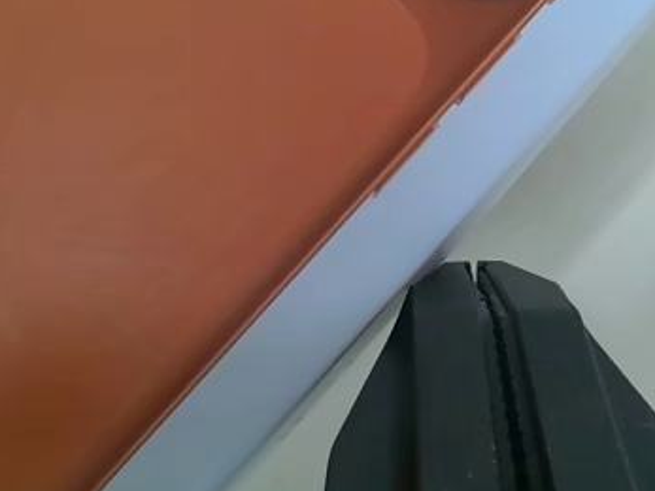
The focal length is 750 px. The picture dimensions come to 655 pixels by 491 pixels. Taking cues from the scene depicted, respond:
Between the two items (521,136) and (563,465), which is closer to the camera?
(563,465)

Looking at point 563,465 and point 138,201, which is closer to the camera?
point 563,465

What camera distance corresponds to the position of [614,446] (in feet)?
0.201

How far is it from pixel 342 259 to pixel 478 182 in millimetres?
18

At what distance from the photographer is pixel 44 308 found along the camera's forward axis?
9.2 cm

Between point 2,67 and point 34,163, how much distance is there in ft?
0.042

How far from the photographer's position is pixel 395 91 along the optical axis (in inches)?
3.63

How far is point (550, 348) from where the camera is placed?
0.072 m

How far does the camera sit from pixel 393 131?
0.092 m

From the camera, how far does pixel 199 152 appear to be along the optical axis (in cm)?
9.3

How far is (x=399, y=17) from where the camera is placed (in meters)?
0.092

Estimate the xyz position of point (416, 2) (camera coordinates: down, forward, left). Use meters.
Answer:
(-0.030, 0.092, -0.011)

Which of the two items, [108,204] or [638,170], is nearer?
[108,204]

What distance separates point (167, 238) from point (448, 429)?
1.75 inches

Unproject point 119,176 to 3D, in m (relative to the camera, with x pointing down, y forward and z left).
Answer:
(-0.008, 0.093, 0.025)

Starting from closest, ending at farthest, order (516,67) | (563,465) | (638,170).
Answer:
(563,465) → (516,67) → (638,170)

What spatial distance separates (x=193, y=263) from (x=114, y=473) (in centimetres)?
2.5

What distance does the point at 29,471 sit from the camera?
0.091 m

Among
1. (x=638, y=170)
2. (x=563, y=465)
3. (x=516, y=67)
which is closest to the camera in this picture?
(x=563, y=465)

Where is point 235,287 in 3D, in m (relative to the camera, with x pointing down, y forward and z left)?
(0.005, 0.092, 0.011)

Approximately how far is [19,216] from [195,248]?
0.069ft

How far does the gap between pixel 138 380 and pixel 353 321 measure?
0.028 m

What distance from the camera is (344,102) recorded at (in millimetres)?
93
